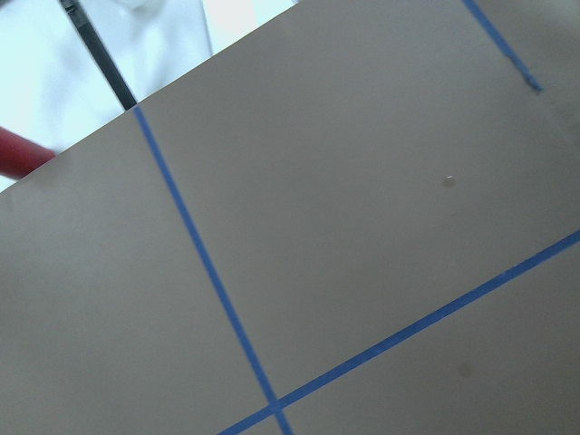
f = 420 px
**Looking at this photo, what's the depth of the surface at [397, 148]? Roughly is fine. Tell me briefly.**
Around 47 cm.

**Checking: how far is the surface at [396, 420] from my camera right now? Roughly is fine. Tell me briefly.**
About 42 cm.

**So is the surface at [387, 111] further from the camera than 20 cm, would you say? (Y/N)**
Y.

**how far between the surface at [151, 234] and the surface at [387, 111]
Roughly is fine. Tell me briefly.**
That's roughly 31 cm.

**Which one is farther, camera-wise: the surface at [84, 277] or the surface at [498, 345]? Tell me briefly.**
Looks like the surface at [84, 277].

